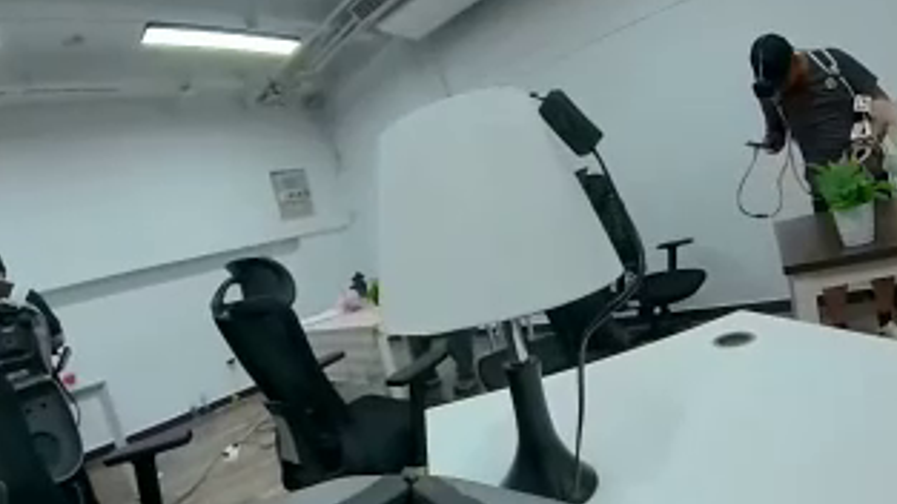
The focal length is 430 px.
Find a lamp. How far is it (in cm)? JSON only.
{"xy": [494, 233], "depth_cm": 30.4}
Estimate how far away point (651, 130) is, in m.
2.803
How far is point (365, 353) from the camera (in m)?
1.802
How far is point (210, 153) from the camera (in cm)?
415.2
